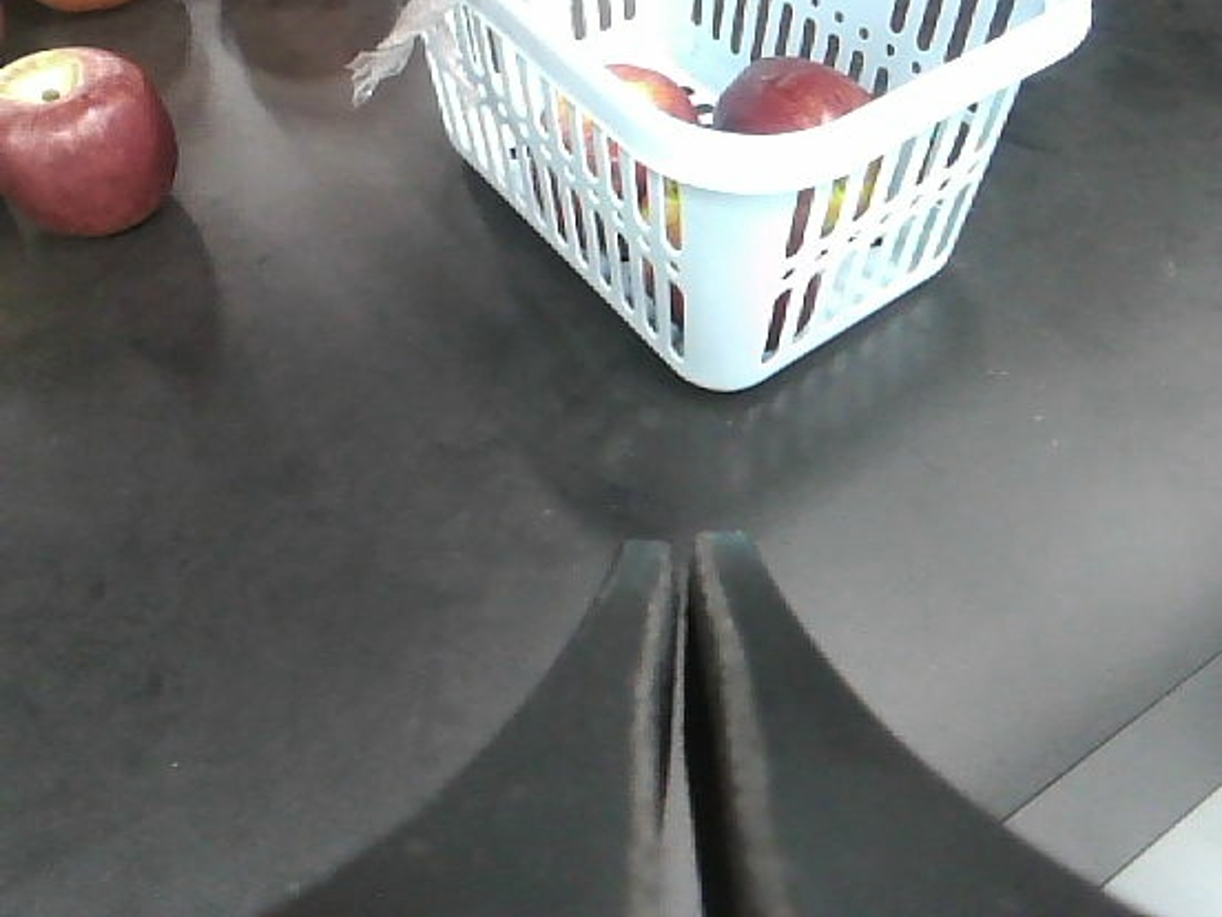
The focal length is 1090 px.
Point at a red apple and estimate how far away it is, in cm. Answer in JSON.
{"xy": [85, 125], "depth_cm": 46.4}
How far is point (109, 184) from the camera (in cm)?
47.6
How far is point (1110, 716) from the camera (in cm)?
36.6
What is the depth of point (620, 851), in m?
0.063
